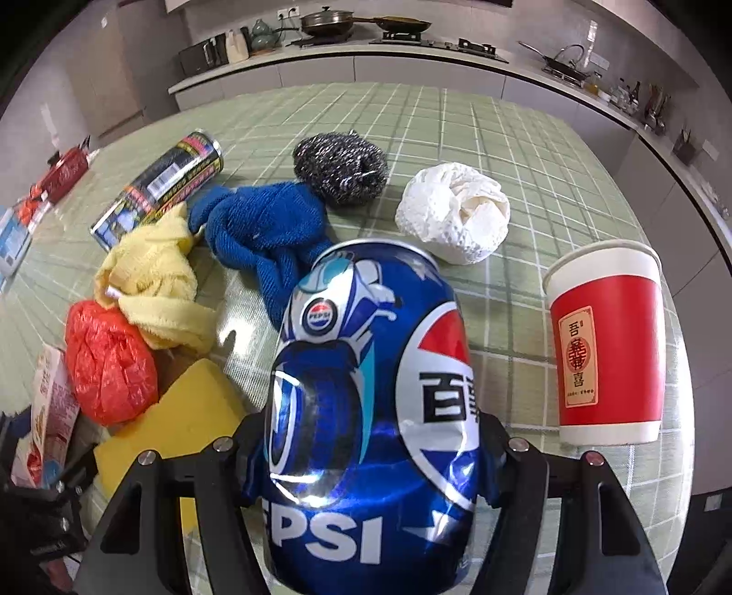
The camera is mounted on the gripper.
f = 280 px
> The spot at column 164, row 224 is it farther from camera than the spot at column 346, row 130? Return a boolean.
False
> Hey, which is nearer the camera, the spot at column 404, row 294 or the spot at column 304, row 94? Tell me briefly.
It looks like the spot at column 404, row 294 is nearer.
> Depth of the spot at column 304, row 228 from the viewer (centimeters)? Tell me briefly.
The spot at column 304, row 228 sits about 13.9 centimeters away.
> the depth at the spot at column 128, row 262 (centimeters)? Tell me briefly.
I'd estimate 10.9 centimeters.
